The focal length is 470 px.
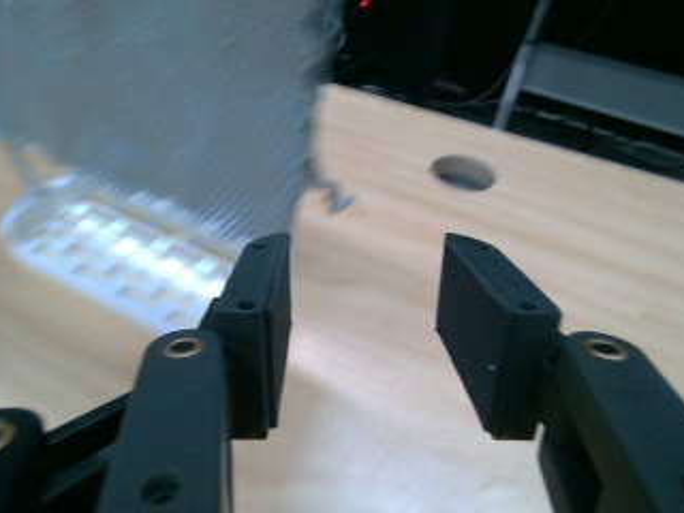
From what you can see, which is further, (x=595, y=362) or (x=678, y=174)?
(x=678, y=174)

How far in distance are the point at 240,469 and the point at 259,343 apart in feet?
0.439

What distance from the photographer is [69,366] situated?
21.1 centimetres

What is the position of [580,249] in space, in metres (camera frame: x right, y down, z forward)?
(0.154, -0.005, 0.304)

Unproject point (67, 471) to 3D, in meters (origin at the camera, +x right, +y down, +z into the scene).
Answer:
(-0.036, 0.028, 0.059)

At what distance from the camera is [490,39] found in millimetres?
1735

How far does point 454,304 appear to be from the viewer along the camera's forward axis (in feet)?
0.326

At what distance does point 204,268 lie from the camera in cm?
24.6

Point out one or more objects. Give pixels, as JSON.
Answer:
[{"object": "cloth", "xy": [122, 97]}]

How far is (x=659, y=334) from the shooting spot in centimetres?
25.5

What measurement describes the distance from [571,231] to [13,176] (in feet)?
1.258

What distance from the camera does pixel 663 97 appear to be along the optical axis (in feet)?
4.252

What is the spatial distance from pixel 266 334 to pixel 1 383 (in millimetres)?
193

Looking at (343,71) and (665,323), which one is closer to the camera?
(665,323)

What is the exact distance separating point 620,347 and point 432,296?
19.3 cm

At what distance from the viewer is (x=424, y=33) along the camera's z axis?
1.477 meters

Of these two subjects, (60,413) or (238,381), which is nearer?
(238,381)

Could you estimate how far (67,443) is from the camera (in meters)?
0.062
